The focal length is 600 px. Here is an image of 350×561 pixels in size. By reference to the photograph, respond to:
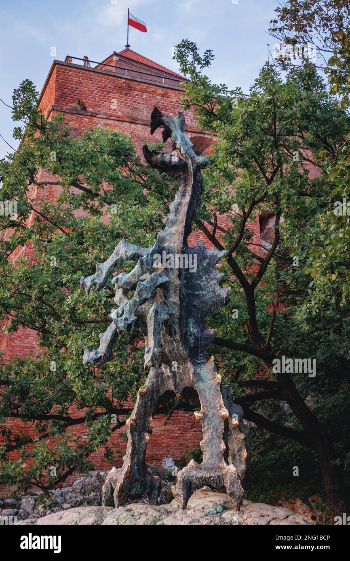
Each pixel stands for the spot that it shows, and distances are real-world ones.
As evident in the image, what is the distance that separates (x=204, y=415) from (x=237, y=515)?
3.43ft

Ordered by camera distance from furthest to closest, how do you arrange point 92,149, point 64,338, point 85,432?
point 85,432
point 92,149
point 64,338

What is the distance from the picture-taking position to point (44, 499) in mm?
11438

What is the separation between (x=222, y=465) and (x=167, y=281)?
2067mm

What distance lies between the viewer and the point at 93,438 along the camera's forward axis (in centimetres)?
1021

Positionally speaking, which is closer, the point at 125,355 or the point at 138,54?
the point at 125,355

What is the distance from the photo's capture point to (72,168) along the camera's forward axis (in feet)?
39.8

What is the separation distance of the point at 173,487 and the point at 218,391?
3.60ft

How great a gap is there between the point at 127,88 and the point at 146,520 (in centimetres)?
1700

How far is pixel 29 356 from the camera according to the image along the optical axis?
1127cm

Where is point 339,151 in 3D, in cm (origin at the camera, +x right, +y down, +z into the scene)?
(245, -192, 897)

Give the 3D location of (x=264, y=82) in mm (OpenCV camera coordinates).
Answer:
(1634, -3595, 10906)

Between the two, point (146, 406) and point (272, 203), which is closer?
point (146, 406)

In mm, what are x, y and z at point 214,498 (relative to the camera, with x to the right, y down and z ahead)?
(433, 2376, 6527)

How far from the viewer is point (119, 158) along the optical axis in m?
12.6

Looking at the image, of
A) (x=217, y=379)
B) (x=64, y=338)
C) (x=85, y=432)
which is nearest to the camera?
(x=217, y=379)

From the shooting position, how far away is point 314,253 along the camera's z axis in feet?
26.3

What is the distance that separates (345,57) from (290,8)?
348 cm

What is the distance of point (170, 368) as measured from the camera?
674cm

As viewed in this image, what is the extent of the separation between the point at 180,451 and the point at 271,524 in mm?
10595

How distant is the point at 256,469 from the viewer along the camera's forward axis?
14102 mm

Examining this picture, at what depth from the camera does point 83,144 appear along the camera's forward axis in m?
12.3

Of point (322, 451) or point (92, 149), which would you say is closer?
point (322, 451)
